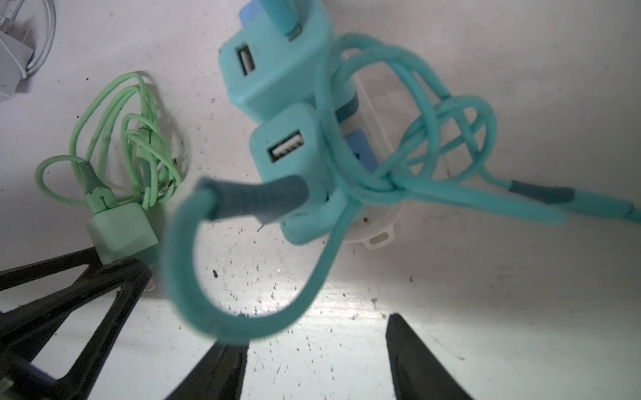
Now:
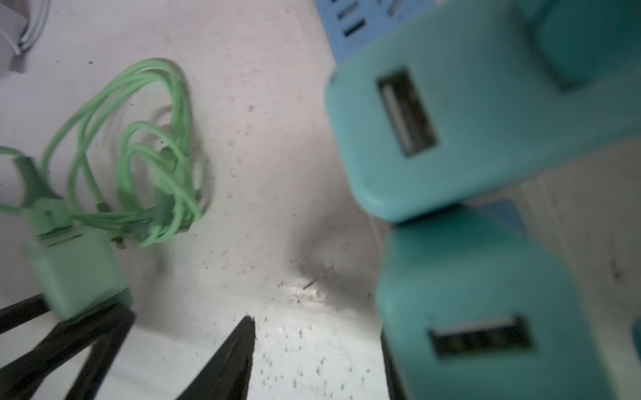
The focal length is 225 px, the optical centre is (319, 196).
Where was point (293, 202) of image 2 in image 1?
[246, 165]
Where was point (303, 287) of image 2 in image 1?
[258, 229]
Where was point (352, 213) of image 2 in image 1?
hidden
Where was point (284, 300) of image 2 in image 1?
[244, 243]
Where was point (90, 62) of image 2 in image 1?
[87, 79]
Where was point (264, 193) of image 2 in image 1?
[225, 161]
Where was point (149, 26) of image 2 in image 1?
[135, 48]
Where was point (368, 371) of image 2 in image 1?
hidden
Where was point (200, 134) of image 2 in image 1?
[176, 124]
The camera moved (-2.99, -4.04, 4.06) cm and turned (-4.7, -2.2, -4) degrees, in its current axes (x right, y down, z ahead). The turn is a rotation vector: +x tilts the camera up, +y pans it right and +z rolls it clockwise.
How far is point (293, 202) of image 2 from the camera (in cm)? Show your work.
Match in image 1: (246, 165)
Lens distortion: small
With the camera's turn undone = (246, 165) rotated by (4.7, 2.2, 4) degrees = (257, 142)
Disparity in y = 142 - 202 = -60 px
Pixels from centre = 142 - 196 = -54 px
Depth = (focal length × move down - pixels from centre × move ahead) / disparity = (225 × (-4.04) - (-54) × 4.06) / (-60) = (-909 - (-219.24)) / (-60) = -689.76 / (-60) = 11.5 cm
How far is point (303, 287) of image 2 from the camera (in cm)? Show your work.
Match in image 1: (258, 229)
Lens distortion: small
With the camera's turn undone = (258, 229) rotated by (4.7, 2.2, 4) degrees = (266, 206)
Disparity in y = 206 - 287 = -81 px
Pixels from centre = 206 - 196 = 10 px
Depth = (focal length × move down - pixels from centre × move ahead) / disparity = (225 × (-4.04) - 10 × 4.06) / (-81) = (-909 - 40.6) / (-81) = -949.6 / (-81) = 11.7 cm
